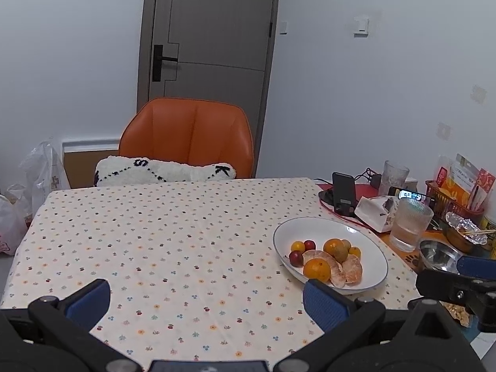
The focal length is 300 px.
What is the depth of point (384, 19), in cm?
89.1
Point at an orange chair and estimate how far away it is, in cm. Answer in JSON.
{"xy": [189, 131], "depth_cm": 103.9}
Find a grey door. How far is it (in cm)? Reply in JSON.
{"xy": [215, 27], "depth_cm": 161.8}
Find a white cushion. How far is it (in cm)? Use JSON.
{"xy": [166, 170], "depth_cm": 96.0}
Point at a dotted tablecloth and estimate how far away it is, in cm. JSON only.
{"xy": [163, 232], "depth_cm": 53.1}
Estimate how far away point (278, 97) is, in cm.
181.9
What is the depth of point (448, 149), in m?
0.75
